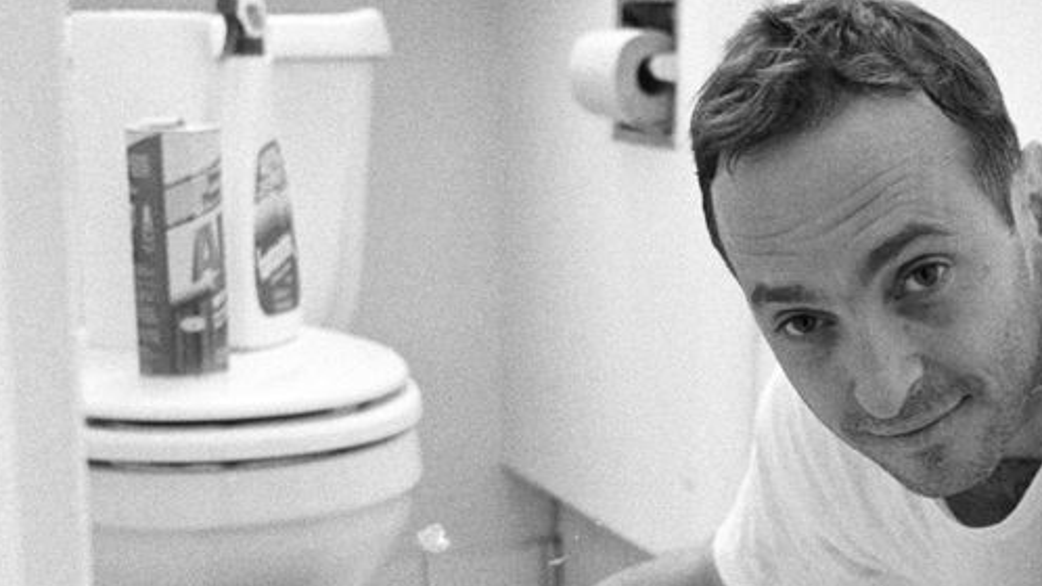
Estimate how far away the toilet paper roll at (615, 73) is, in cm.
172.9
